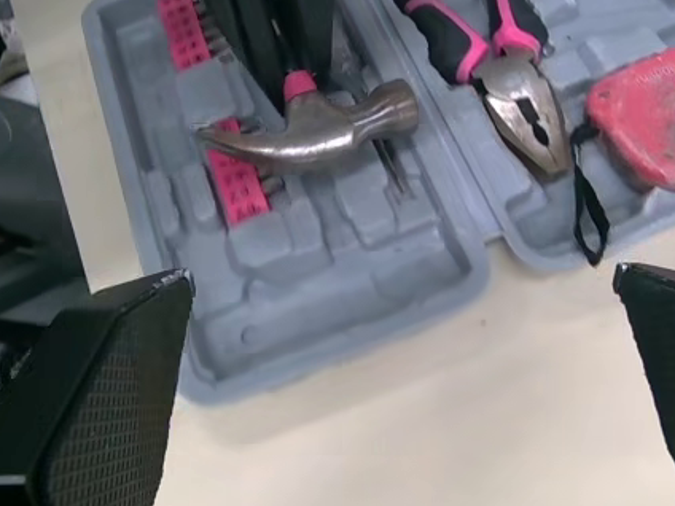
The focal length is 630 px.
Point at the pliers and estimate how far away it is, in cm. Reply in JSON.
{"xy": [521, 93], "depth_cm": 24.9}
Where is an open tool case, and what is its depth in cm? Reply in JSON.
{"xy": [328, 304], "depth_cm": 23.8}
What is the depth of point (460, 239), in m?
0.231
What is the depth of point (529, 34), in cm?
25.5
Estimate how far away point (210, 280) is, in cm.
24.7
